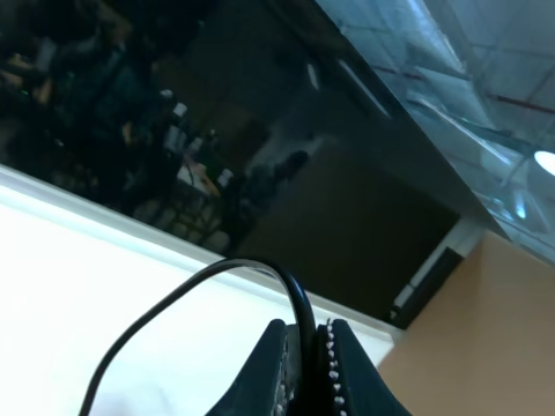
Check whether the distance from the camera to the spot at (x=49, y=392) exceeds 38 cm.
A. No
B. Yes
B
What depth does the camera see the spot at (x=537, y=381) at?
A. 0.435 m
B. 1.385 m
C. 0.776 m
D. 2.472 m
C
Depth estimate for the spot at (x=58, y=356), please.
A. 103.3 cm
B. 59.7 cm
B
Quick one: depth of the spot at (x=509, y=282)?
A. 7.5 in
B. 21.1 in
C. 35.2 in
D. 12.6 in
C
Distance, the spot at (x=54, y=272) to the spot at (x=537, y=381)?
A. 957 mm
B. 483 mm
A
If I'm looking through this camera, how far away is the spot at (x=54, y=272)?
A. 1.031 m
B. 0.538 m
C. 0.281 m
B
